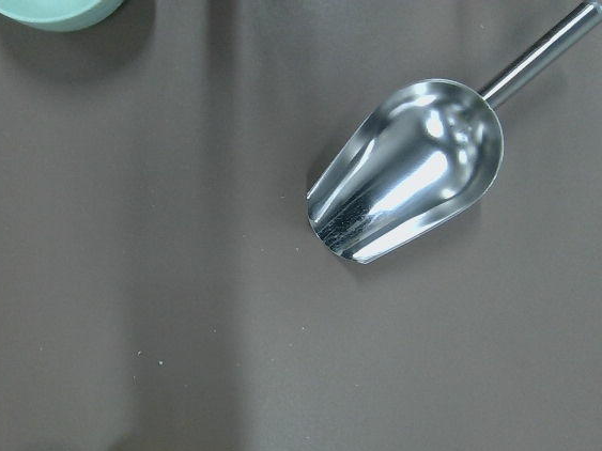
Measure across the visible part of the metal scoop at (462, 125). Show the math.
True size ≈ 8.1 cm
Edges: (436, 79), (493, 180)
Size in pixels = √((493 - 436)² + (180 - 79)²) = 116 px
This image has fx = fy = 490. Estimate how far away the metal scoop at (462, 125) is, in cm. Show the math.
Depth = focal length × true size / size in pixels = 490 × 8.1 / 116 = 34.2 cm
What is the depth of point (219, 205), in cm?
39.9
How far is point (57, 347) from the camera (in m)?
0.408
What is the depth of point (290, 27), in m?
0.395
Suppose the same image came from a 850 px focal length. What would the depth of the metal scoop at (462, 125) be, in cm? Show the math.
Depth = focal length × true size / size in pixels = 850 × 8.1 / 116 = 59.4 cm
